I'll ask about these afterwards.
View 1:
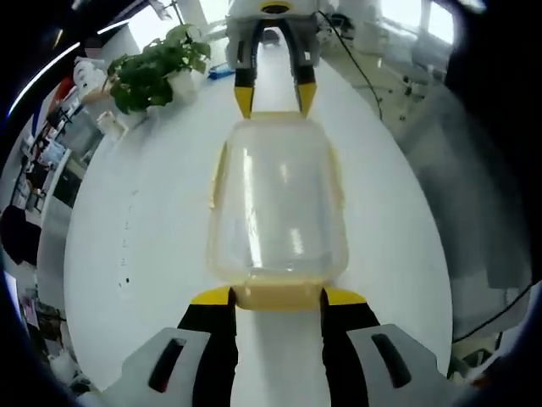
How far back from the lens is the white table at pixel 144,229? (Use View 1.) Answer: 29.4 cm
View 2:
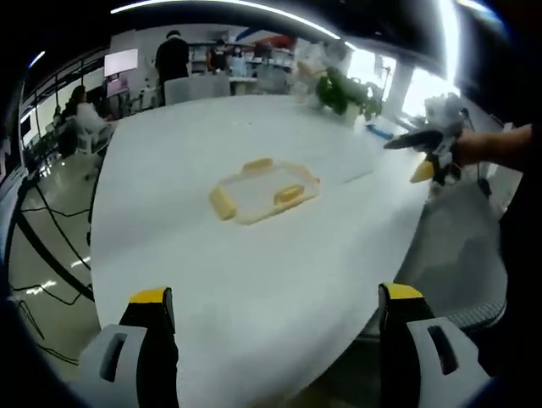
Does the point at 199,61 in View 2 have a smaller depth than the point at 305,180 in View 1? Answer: no
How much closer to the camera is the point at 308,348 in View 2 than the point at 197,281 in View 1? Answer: 9.7 cm
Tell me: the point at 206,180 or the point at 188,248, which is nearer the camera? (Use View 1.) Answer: the point at 188,248
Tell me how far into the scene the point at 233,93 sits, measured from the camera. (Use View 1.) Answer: 44.9 cm
